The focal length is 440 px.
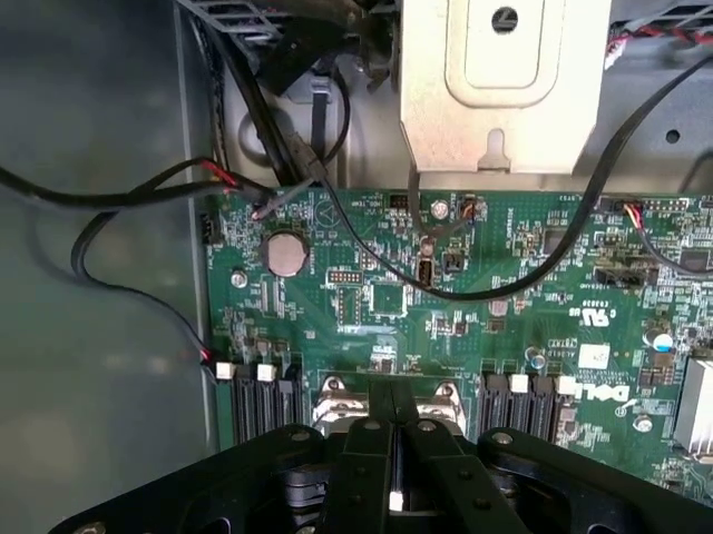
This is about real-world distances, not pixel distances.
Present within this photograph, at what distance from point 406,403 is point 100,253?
0.109m

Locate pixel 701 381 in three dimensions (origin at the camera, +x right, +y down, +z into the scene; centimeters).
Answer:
(15.1, 4.8, 19.0)

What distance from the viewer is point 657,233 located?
189 millimetres

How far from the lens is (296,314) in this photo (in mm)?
216

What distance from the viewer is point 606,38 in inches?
4.05

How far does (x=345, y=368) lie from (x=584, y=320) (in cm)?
11.5

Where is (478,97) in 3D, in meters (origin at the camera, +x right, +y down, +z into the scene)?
(0.030, -0.043, 0.108)

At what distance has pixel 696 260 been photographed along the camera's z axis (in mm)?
189

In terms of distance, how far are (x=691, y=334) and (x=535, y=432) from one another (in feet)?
0.272

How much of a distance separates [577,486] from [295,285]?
0.496 feet

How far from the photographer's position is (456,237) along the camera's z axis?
199 mm

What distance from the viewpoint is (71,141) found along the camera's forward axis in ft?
0.439

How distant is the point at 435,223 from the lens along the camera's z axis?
0.199 metres

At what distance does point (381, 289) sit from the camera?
0.684 feet

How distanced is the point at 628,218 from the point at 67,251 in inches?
8.42

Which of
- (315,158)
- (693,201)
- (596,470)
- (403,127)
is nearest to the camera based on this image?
(596,470)

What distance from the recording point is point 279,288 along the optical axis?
0.214m

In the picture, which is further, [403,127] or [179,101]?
[179,101]

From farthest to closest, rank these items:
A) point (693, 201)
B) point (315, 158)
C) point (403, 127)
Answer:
point (693, 201), point (315, 158), point (403, 127)

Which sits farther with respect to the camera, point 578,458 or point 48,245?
point 48,245

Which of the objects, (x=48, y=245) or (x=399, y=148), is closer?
(x=48, y=245)

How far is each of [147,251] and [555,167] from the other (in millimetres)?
145

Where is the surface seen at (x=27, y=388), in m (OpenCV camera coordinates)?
(-0.089, 0.032, 0.118)
